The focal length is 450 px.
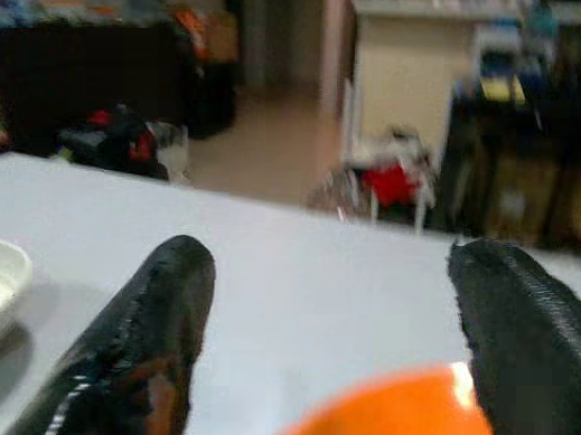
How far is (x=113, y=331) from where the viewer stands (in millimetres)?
64

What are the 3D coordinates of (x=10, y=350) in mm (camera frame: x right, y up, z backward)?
(-220, -105, -361)

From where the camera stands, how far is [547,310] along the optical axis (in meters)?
0.067

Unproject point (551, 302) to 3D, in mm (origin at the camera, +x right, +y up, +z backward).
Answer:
(40, -13, -68)

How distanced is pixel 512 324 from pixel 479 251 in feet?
0.057

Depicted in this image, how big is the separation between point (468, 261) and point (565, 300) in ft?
0.073

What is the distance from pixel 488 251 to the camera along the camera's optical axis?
8.4 cm

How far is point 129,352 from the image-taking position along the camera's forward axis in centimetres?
6.2

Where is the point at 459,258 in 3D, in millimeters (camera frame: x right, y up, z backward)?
(35, -9, -93)

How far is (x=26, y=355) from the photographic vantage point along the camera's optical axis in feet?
1.170

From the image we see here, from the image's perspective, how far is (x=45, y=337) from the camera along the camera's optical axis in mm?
374

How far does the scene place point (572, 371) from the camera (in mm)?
62

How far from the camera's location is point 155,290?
74 mm

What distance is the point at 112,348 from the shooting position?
0.202 feet
